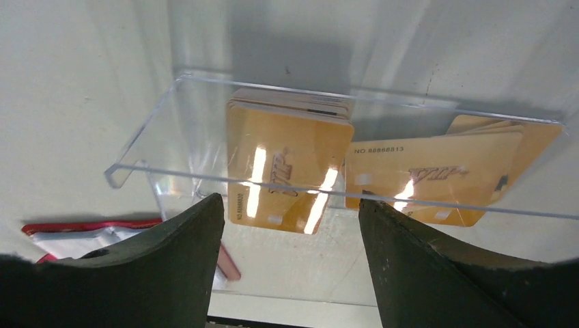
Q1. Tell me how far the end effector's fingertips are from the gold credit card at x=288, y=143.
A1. 29 millimetres.

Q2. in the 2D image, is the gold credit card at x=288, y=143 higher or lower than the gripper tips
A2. Higher.

